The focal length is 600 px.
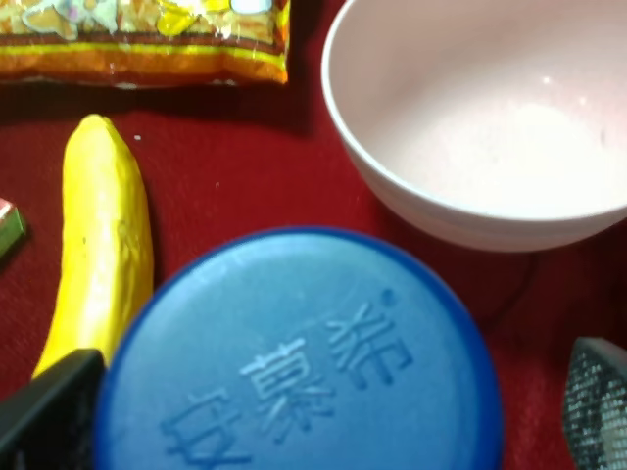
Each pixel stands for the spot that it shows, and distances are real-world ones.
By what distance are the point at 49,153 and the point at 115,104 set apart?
1.72 inches

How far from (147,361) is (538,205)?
22.8 centimetres

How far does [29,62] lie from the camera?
310mm

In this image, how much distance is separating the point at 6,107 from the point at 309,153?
177 millimetres

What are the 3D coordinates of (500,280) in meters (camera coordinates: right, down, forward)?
(0.078, 0.019, 0.254)

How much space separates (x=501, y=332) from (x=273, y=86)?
0.175m

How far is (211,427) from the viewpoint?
6.9 cm

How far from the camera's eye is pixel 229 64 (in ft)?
0.964

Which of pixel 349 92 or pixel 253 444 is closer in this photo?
pixel 253 444

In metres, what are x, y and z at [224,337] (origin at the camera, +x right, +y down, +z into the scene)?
(-0.011, 0.013, 0.074)

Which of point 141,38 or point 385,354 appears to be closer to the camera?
point 385,354

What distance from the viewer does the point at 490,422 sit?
0.068m

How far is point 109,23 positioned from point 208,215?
0.363ft

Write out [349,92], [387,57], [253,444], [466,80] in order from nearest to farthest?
[253,444] < [349,92] < [387,57] < [466,80]

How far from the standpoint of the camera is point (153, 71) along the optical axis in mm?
307

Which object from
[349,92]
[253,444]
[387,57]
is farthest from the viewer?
[387,57]

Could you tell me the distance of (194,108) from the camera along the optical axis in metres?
0.323

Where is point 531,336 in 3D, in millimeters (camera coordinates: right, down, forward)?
(86, 40, 241)

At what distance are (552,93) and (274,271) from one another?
0.812ft

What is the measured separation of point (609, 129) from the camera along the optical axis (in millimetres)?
265

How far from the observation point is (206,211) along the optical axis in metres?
0.289

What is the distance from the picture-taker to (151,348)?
0.075 metres

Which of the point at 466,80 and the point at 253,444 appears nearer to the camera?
the point at 253,444
